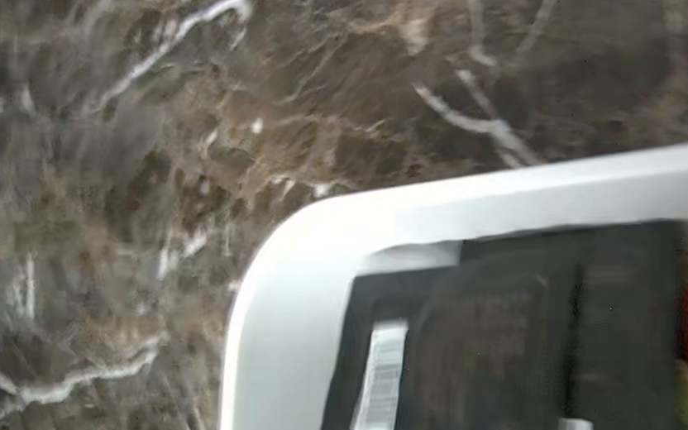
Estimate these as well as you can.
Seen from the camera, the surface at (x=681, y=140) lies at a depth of 17.3 centimetres.
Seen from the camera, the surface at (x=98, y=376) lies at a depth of 38.9 centimetres.
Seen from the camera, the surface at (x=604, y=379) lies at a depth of 13.1 centimetres.
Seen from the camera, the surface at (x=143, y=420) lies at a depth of 35.3 centimetres.
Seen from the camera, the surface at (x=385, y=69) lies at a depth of 27.0 centimetres.
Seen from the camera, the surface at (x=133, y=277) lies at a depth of 37.9 centimetres.
